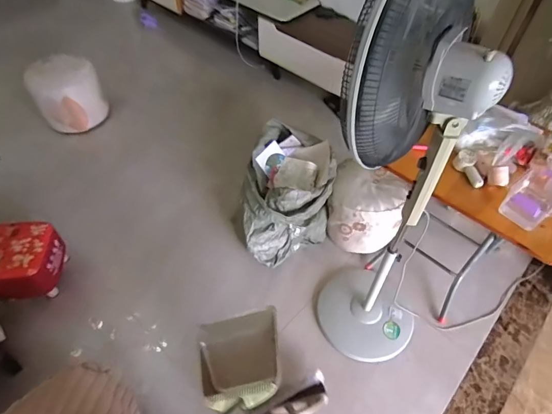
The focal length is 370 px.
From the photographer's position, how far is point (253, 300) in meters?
1.616

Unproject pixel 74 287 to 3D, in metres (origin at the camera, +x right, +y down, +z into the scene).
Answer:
(-0.855, 0.342, 1.578)

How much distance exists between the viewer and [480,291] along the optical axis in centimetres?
167.4

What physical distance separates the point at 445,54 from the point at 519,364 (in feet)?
4.673

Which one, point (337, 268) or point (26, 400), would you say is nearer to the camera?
point (26, 400)

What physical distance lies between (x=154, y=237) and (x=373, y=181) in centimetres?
104.3

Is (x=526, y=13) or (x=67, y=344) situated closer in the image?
(x=67, y=344)

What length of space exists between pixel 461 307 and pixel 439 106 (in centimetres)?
120.2

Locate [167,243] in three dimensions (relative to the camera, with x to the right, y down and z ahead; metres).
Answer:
(-0.518, 0.176, 1.780)

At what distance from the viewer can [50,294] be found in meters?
1.541

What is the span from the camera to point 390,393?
1404 mm

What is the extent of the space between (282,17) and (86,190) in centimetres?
171.5

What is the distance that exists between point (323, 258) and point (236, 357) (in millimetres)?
725

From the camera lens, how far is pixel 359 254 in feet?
5.735

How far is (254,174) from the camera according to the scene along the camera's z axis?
1653 mm

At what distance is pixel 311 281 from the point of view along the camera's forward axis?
5.435 feet

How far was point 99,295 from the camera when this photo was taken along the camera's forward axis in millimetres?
1603

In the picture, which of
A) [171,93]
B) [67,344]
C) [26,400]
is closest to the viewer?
[26,400]

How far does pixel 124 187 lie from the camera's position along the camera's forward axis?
8.365 feet

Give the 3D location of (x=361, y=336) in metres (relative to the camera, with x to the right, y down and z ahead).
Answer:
(0.354, 0.533, 1.511)

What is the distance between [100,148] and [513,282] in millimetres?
2499

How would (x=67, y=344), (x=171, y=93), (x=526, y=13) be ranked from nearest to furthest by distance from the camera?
1. (x=67, y=344)
2. (x=526, y=13)
3. (x=171, y=93)

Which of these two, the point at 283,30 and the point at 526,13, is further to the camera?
the point at 283,30
